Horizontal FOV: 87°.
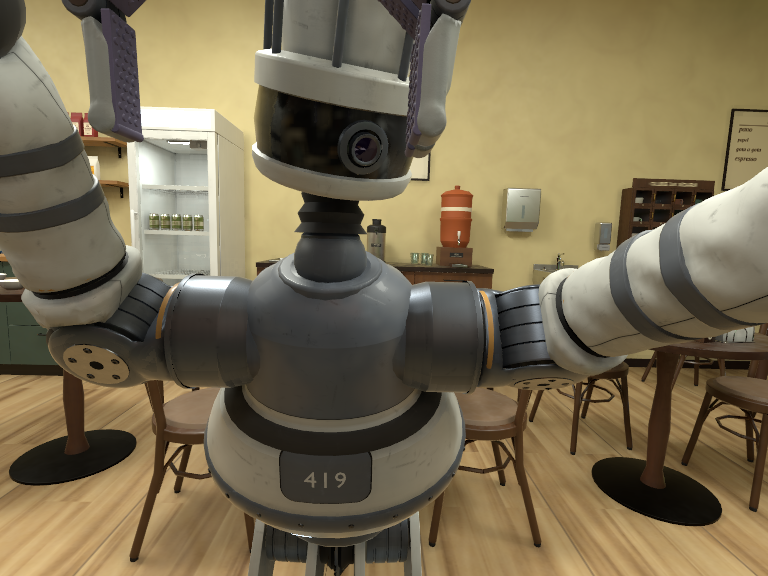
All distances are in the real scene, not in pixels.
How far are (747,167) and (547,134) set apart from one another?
5.868ft

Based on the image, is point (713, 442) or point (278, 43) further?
point (713, 442)

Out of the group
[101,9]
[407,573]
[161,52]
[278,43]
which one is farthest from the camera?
[161,52]

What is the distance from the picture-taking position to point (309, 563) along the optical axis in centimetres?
56.7

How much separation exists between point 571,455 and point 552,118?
8.875 ft

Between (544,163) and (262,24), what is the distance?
2.615 metres

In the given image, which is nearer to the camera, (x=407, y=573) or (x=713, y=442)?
(x=407, y=573)

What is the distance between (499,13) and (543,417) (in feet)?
10.424

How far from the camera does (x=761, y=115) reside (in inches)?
136.78

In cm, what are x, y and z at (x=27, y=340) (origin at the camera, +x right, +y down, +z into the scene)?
(-261.5, 38.5, 297.0)

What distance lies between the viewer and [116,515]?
1587mm

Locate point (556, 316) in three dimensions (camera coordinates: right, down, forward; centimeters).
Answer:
(15.3, 2.5, 36.0)

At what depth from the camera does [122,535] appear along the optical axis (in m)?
1.484

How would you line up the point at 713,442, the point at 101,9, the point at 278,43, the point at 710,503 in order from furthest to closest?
the point at 713,442
the point at 710,503
the point at 278,43
the point at 101,9

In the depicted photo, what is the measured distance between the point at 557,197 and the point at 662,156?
96.4 cm

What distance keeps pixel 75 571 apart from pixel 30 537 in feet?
0.995

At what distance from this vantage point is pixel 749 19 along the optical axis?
11.087 ft

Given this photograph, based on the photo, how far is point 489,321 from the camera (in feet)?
1.278

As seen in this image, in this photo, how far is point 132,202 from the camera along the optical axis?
9.280 feet

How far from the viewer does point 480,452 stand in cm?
214.0

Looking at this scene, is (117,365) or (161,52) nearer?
(117,365)

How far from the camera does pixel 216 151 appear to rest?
9.255ft

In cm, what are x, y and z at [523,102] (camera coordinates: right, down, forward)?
(118.0, -156.9, 342.4)
